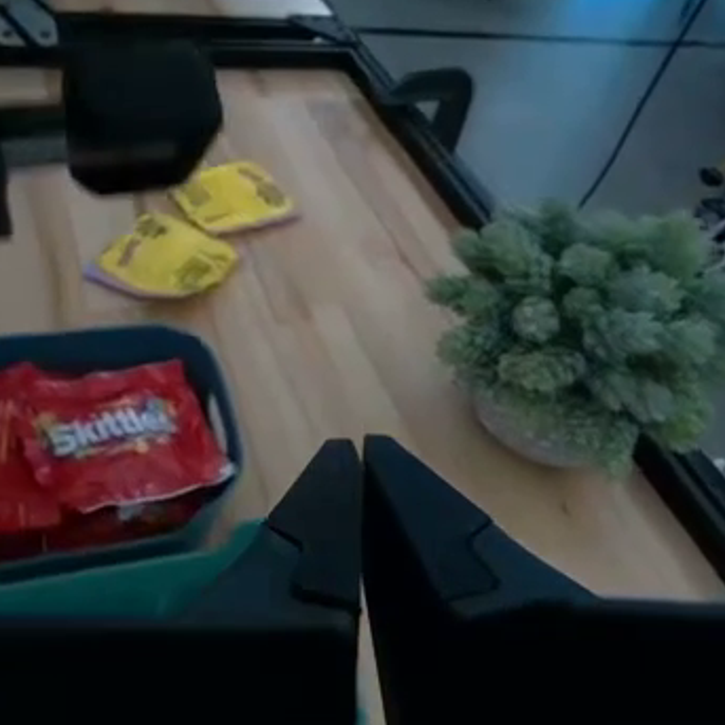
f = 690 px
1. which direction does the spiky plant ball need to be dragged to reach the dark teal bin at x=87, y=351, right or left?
Left.
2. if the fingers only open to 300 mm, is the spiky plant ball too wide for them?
No.
